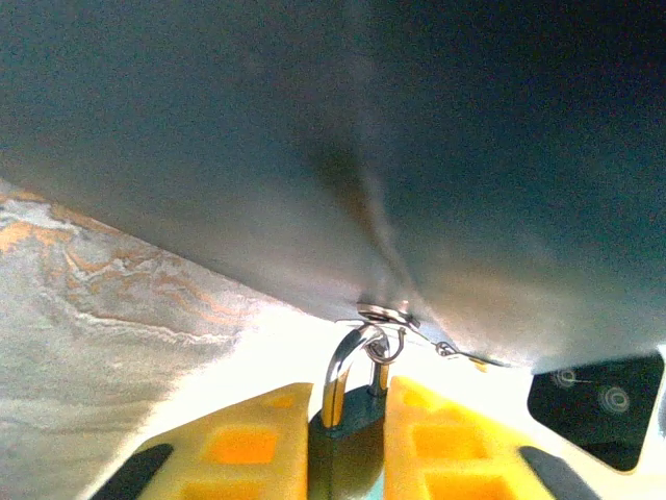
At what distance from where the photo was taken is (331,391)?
0.078 m

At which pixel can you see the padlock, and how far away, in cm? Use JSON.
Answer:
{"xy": [352, 443], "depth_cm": 7.3}

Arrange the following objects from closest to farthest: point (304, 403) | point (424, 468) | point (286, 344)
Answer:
point (424, 468)
point (304, 403)
point (286, 344)

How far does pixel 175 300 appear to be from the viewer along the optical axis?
0.308ft

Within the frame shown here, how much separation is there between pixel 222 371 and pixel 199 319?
0.023 m

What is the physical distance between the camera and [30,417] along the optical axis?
0.068 m

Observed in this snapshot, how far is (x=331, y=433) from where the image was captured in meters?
0.073

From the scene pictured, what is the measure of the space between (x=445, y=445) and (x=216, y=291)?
66 millimetres

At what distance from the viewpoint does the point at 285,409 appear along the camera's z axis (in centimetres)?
7.6

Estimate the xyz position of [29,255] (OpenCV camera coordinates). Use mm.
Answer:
(-46, 1, 62)

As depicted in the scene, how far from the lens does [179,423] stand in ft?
0.342

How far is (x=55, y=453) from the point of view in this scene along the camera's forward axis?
73 mm

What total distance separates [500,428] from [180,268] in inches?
2.85

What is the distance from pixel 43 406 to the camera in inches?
2.73

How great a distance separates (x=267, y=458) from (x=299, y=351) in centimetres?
9.7

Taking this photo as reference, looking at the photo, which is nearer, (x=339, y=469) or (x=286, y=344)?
(x=339, y=469)

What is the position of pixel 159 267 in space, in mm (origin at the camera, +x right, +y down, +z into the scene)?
(-37, 4, 88)

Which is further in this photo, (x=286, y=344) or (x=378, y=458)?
(x=286, y=344)
